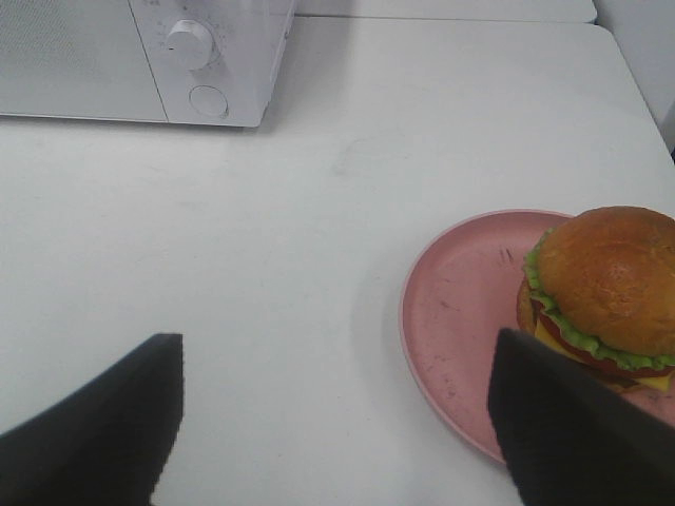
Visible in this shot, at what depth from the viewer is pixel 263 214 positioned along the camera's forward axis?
469mm

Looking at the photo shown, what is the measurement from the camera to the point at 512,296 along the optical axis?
0.402 m

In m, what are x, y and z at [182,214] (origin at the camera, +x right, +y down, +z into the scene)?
(-0.138, -0.017, 0.471)

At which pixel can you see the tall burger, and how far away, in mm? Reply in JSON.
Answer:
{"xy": [601, 289], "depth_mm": 309}

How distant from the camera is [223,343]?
39.0cm

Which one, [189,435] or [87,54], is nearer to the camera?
[189,435]

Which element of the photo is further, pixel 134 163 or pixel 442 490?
pixel 134 163

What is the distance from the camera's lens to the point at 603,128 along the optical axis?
1.761 ft

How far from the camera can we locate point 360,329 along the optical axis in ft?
1.298

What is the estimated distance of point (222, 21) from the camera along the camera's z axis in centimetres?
43.6

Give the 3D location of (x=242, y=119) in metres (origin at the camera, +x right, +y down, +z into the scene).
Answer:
(-0.093, -0.111, 0.515)

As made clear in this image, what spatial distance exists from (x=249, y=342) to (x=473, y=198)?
0.236m

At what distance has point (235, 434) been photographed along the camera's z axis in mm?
348

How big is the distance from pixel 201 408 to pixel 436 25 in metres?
0.533

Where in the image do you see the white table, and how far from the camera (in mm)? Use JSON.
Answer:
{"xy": [348, 212], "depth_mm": 469}

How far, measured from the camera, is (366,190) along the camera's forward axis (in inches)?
19.16

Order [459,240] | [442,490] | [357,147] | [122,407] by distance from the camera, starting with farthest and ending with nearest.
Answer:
[357,147], [459,240], [442,490], [122,407]

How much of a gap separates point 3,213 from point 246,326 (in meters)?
0.258

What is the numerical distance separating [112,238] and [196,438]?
0.196m
